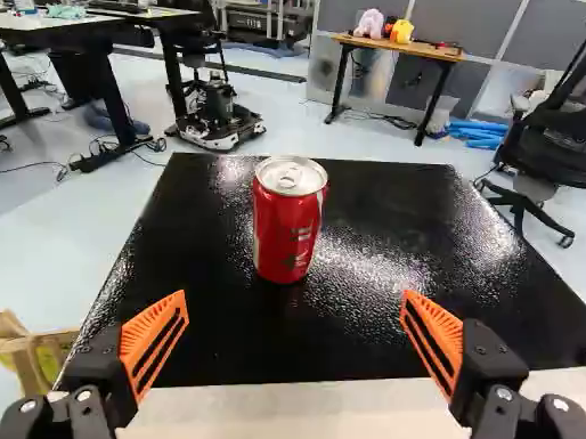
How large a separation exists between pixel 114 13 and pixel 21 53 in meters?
3.687

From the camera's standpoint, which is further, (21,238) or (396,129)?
(396,129)

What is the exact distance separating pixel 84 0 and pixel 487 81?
3168mm

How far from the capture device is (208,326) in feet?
0.715

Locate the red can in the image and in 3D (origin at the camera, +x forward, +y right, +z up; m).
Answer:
(290,219), at (0.209, -0.002, 0.000)

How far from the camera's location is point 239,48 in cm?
501.1

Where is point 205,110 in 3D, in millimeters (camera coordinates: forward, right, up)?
(2232, -696, 869)

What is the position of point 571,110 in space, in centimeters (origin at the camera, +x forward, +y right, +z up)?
(140.8, 143.5, 56.3)

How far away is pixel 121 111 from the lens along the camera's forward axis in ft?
5.934

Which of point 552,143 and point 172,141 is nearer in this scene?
point 552,143

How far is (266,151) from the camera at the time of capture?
7.229 feet

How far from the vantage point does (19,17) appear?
1.350 meters

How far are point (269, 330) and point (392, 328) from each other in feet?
0.348

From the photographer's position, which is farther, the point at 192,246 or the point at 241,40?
the point at 241,40

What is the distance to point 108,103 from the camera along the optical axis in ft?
5.655

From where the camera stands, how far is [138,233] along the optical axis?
0.288 meters

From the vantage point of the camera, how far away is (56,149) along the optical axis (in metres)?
1.935

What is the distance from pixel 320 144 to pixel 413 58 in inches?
48.28
